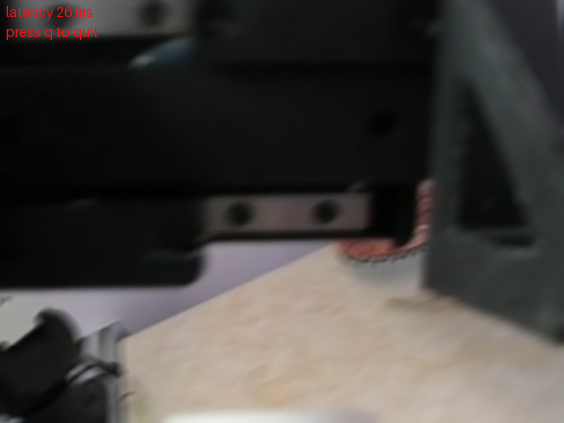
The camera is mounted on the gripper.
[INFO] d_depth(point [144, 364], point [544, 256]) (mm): 643
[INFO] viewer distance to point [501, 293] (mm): 110
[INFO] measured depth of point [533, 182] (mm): 97
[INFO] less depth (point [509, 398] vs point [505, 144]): point [505, 144]
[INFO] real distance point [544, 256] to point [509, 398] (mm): 444
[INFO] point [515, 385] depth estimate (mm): 508
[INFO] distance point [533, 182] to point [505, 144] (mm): 13
